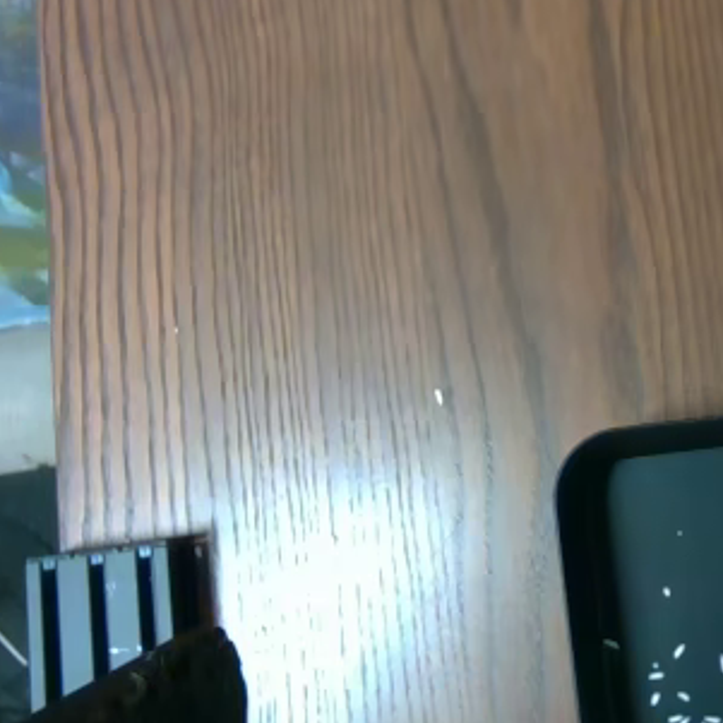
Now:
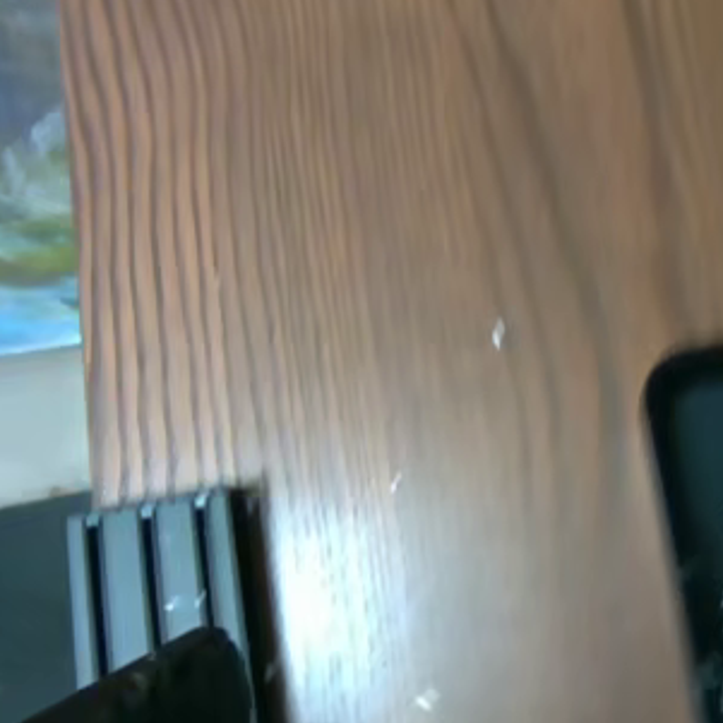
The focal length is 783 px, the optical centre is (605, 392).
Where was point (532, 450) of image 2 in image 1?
[467, 512]
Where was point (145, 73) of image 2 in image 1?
[116, 120]
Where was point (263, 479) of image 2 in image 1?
[211, 526]
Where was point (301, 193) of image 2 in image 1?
[256, 244]
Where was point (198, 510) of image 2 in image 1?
[142, 561]
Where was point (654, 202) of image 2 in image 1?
[607, 258]
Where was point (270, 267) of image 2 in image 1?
[225, 319]
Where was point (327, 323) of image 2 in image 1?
[277, 376]
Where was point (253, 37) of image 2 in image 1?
[217, 82]
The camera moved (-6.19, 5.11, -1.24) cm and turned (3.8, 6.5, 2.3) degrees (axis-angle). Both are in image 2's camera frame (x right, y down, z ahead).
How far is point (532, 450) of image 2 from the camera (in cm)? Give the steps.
In image 1: (467, 512)
Lens distortion: small
Without the rotation = (467, 512) rotated by (-3.8, -6.5, -2.3) degrees = (377, 577)
Parallax in x = 377 - 532 = -155 px
Pixels from centre = 377 - 605 = -228 px
Depth = (focal length * move right - pixels from centre * move ahead) / parallax = (783 * (-6.19) - (-228) * (-1.24)) / (-155) = (-4846.77 - 282.72) / (-155) = -5129.49 / (-155) = 33.1 cm
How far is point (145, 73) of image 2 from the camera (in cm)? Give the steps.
In image 1: (116, 120)
Lens distortion: small
Without the rotation = (116, 120) rotated by (-3.8, -6.5, -2.3) degrees = (-16, 180)
Parallax in x = -16 - 145 = -161 px
Pixels from centre = -16 - 605 = -621 px
Depth = (focal length * move right - pixels from centre * move ahead) / parallax = (783 * (-6.19) - (-621) * (-1.24)) / (-161) = (-4846.77 - 770.04) / (-161) = -5616.81 / (-161) = 34.9 cm
